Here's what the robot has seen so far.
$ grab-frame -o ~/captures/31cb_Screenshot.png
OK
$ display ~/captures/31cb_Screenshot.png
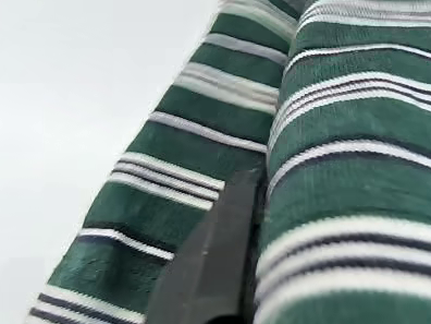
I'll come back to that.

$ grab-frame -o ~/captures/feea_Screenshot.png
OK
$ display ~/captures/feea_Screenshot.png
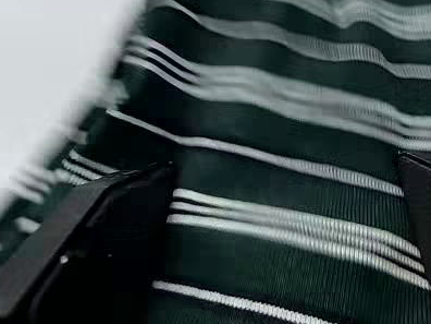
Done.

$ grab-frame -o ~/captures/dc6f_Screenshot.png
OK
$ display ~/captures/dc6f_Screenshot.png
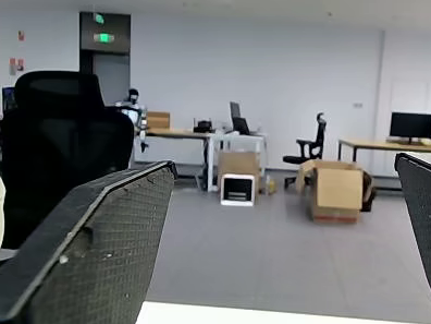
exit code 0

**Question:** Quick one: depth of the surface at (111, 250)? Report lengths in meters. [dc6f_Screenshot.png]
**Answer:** ~0.07 m

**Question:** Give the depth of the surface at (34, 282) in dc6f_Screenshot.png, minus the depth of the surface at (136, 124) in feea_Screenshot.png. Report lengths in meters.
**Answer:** -0.06 m

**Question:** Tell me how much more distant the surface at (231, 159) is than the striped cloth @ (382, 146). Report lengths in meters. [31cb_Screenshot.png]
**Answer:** ~0.04 m

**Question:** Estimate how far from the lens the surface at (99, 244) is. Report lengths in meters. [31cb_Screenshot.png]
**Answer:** ~0.09 m

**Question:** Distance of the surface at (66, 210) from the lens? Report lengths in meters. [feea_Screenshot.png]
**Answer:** ~0.07 m

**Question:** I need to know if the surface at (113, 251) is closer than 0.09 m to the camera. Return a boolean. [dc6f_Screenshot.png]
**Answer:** True

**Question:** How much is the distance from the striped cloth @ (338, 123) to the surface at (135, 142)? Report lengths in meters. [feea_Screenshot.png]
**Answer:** ~0.07 m

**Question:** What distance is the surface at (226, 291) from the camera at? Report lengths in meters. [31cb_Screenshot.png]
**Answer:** ~0.06 m

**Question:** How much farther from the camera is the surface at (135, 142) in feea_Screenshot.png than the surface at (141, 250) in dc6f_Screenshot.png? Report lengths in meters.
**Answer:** 0.03 m

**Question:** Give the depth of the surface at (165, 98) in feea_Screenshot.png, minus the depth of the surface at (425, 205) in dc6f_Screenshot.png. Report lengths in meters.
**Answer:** 0.04 m

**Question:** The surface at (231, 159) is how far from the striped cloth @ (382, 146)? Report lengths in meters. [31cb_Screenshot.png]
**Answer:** ~0.05 m

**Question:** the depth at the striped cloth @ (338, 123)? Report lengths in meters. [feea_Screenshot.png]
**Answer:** ~0.10 m

